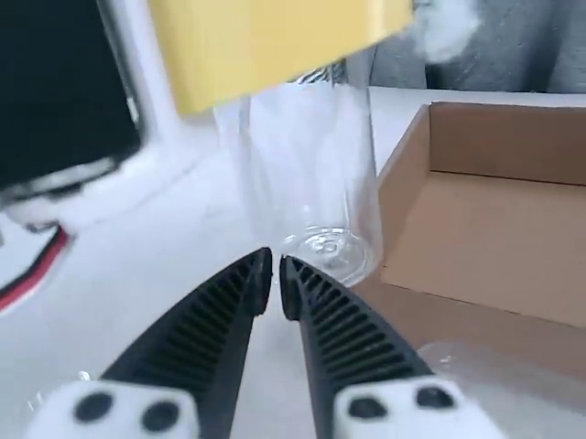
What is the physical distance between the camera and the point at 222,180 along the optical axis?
42.2 centimetres

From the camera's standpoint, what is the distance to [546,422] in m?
0.191

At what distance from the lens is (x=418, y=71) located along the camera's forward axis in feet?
1.558

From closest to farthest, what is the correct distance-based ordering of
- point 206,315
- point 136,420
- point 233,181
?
point 136,420, point 206,315, point 233,181

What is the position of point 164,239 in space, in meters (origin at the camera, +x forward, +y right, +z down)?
(0.350, -0.116, 0.016)

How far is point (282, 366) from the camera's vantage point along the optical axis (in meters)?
0.221

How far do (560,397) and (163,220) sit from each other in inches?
12.48

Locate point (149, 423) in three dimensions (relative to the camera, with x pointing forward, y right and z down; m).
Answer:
(0.071, -0.026, 0.035)

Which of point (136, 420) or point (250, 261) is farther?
point (250, 261)

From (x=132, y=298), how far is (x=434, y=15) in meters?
0.390

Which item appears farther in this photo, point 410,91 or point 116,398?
point 410,91

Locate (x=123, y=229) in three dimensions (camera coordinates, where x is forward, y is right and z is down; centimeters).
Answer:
(37.5, -16.2, 0.8)

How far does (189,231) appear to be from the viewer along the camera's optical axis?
1.155 feet

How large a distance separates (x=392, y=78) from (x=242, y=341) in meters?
0.453

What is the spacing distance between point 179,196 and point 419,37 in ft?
1.004

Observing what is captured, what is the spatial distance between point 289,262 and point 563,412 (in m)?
0.164

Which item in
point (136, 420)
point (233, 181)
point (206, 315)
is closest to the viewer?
point (136, 420)

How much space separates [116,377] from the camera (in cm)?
8.1

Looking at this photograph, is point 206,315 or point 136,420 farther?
point 206,315

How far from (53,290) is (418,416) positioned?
0.322m

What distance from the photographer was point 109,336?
26.5cm

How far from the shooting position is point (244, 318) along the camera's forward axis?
112 mm

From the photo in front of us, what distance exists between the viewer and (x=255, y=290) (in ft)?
0.386
